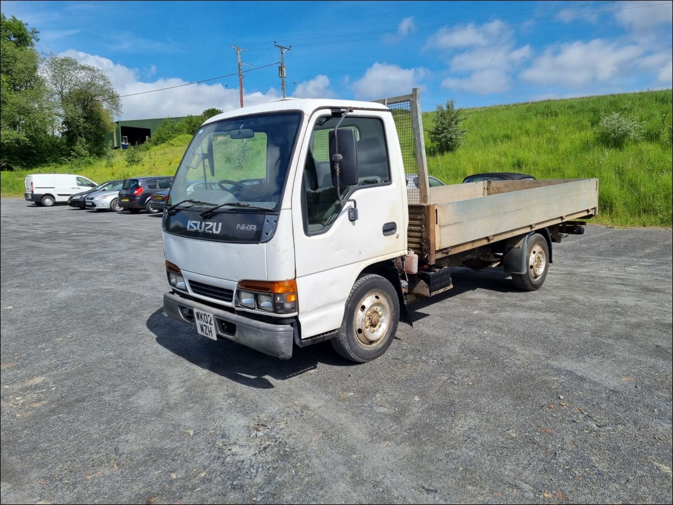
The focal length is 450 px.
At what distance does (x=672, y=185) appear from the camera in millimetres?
9906

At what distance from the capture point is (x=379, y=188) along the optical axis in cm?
433

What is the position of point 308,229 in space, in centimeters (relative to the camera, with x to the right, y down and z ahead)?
(-23, -19, 371)

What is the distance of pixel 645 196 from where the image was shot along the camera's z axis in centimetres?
1055

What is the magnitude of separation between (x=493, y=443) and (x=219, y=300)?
95.4 inches

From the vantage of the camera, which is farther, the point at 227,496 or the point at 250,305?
the point at 250,305

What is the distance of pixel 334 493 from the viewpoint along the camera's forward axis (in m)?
2.62

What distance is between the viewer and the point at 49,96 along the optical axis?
3769 centimetres

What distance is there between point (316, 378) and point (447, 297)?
3269 mm

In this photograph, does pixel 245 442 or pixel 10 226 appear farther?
pixel 10 226

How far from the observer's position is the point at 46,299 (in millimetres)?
6523

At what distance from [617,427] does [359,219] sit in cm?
251

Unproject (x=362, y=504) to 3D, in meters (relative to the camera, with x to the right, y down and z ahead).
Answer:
(0.15, 1.40, 2.53)

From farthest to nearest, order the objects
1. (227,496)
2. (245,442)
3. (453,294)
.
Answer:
(453,294)
(245,442)
(227,496)

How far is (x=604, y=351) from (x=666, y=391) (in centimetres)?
87

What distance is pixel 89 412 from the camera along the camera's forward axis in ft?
11.7

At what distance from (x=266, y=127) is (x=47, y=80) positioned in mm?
42488

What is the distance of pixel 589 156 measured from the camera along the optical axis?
17.3 meters

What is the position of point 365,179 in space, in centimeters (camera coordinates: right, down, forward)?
(27, -68, 427)

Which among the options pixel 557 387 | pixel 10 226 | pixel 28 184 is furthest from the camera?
pixel 28 184

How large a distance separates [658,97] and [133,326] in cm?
2839

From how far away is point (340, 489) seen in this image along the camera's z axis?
2.65 metres

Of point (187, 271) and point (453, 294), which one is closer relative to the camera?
point (187, 271)
